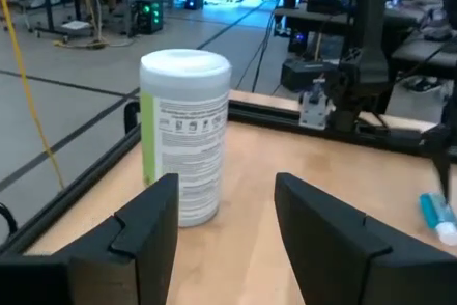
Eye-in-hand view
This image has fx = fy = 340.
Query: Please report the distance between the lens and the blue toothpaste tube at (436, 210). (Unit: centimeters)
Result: About 46.4cm
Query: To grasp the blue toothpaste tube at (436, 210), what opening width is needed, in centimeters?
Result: About 3.6cm
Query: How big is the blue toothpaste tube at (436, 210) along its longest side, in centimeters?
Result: About 7.6cm
